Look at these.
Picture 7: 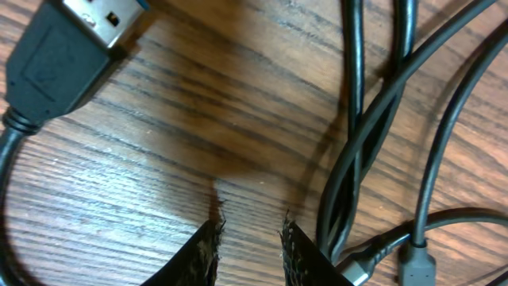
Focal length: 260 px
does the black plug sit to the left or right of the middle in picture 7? Right.
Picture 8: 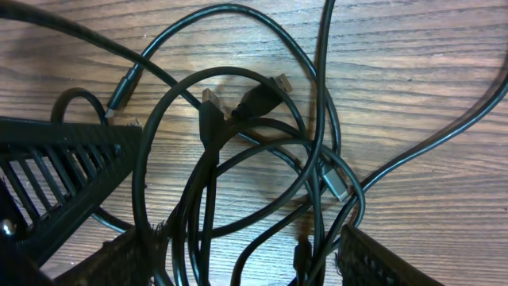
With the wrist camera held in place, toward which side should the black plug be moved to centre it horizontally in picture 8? Right.
